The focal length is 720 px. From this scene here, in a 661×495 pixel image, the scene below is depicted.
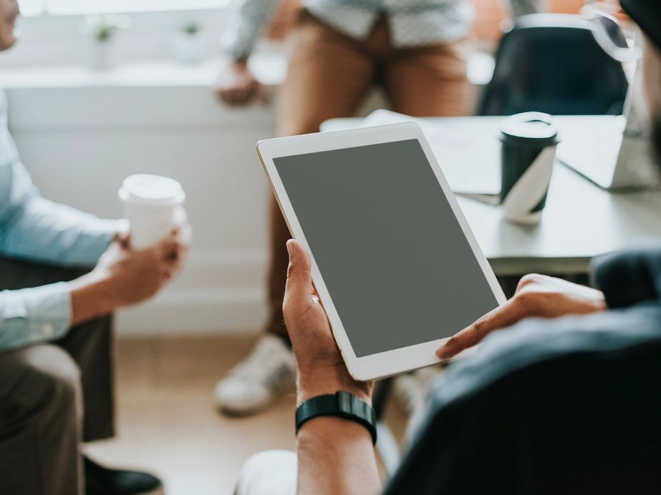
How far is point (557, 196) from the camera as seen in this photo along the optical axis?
1.09 metres

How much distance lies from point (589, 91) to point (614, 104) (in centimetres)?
6

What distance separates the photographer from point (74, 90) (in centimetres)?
186

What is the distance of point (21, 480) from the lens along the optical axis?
1.12m

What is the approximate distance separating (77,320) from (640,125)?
0.94m

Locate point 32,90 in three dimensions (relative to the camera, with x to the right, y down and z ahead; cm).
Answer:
(-77, -40, 185)

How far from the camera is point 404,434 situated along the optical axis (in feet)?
5.63

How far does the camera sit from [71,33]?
205cm

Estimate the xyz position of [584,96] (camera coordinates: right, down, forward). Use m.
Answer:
(0.59, -0.35, 1.67)

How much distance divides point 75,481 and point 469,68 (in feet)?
4.50

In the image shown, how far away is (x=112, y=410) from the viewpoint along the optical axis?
139 cm

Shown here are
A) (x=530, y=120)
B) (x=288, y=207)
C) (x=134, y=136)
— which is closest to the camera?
(x=288, y=207)

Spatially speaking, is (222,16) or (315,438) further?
(222,16)

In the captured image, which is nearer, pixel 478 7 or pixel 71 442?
pixel 71 442

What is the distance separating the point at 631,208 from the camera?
1.06 metres

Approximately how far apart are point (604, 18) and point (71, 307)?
96 cm

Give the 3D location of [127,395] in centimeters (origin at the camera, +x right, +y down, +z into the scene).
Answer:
(-51, 37, 181)

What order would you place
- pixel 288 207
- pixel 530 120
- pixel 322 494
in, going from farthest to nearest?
1. pixel 530 120
2. pixel 288 207
3. pixel 322 494

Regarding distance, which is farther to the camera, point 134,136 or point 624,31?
point 134,136

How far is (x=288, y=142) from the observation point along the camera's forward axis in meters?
0.85

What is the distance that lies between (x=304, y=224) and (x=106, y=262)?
575 mm

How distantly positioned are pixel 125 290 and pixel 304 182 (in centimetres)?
54

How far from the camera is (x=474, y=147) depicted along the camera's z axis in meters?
1.21
